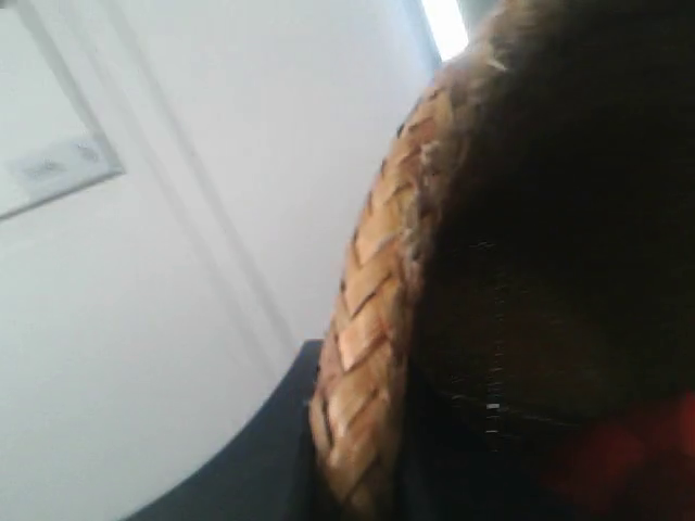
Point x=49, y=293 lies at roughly 85.9 centimeters from the camera.
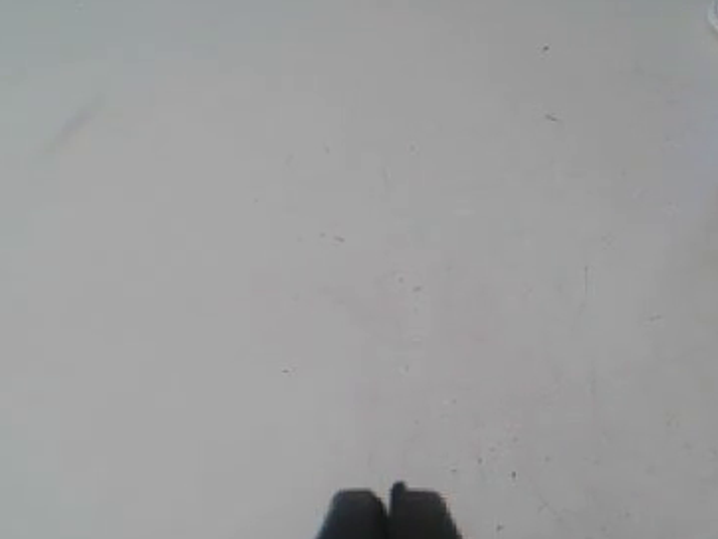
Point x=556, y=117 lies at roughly 45.4 centimeters from the camera.
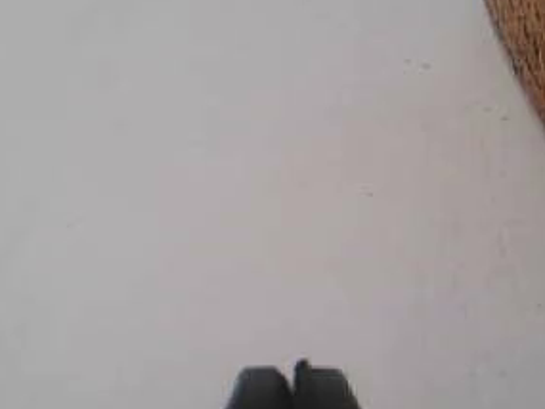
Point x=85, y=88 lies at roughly 34.6 centimeters from the camera.
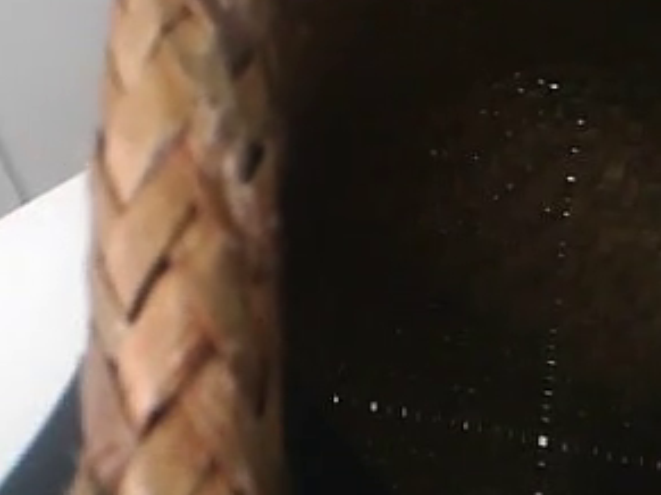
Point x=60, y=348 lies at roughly 56.7 centimeters from the camera.
